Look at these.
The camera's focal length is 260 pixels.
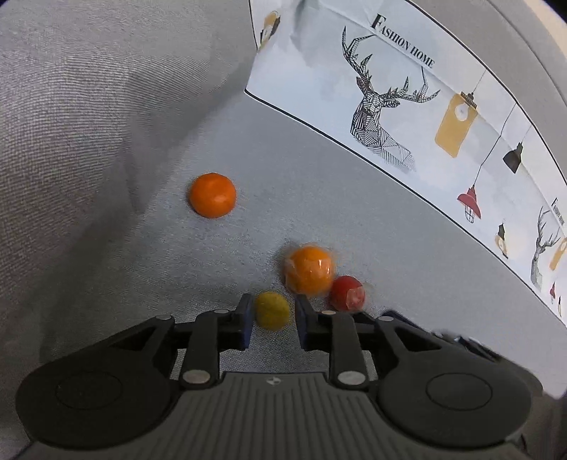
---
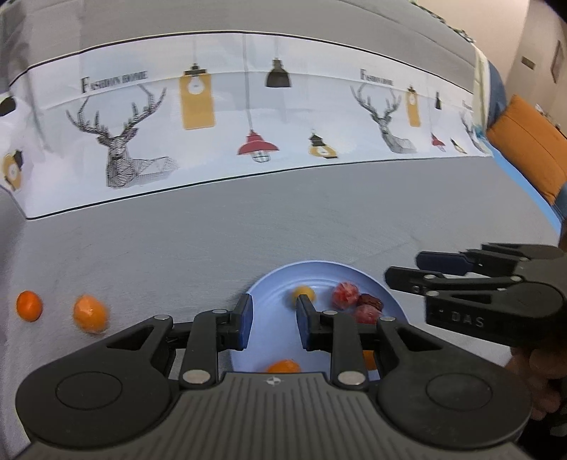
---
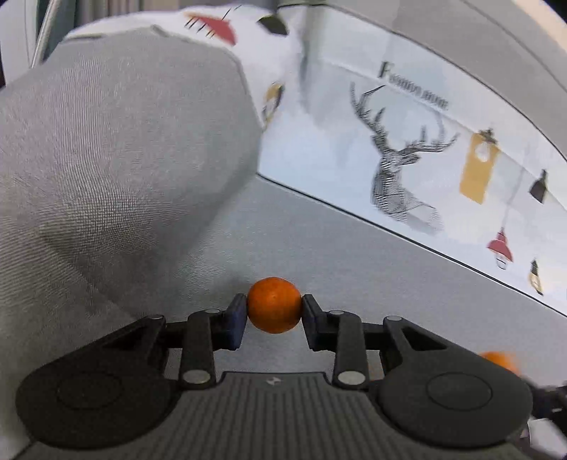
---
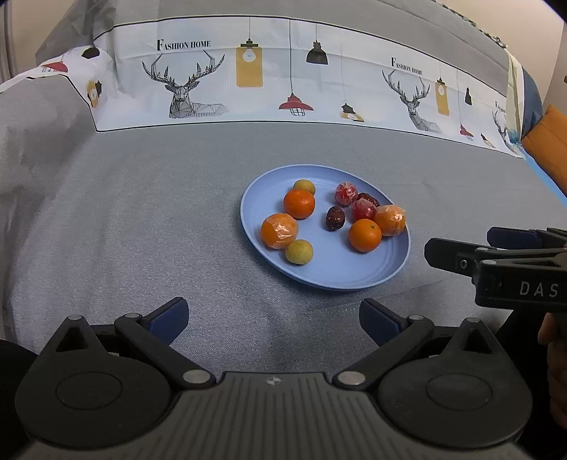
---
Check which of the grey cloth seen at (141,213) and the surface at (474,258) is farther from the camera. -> the grey cloth seen at (141,213)
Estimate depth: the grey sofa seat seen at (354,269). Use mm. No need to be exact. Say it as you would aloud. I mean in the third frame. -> two hundred seventy-two millimetres
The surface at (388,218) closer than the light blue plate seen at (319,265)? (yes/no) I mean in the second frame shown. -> no
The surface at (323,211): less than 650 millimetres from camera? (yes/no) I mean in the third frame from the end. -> yes
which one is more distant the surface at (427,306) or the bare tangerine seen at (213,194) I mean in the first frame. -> the surface at (427,306)
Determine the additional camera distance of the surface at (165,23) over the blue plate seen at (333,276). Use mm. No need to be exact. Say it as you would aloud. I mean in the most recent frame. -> one hundred fifty-six millimetres
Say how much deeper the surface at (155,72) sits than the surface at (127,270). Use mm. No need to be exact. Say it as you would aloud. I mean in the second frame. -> ninety-six millimetres
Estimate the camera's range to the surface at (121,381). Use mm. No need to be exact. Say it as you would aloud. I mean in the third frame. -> fifty-one millimetres
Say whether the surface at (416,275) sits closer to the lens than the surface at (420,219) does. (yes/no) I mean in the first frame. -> yes
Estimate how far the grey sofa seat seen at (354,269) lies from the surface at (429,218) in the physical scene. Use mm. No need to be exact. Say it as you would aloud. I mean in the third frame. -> one hundred seventy millimetres
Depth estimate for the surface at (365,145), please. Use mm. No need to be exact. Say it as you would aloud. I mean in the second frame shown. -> five hundred seventy-seven millimetres
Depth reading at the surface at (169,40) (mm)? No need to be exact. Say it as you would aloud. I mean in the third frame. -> one hundred sixty-three millimetres
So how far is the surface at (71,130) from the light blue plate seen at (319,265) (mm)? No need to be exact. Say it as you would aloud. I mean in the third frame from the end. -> four hundred eighty-three millimetres
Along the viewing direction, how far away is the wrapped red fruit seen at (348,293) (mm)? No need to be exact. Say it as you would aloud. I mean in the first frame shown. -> two hundred ten millimetres
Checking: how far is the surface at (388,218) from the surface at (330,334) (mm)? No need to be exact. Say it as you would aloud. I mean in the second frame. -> three hundred seventy-three millimetres
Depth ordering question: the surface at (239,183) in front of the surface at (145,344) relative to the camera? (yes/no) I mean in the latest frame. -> no
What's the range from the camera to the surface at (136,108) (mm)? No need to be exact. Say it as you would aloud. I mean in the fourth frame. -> four hundred seventy millimetres
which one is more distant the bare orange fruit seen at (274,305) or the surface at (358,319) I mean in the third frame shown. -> the bare orange fruit seen at (274,305)
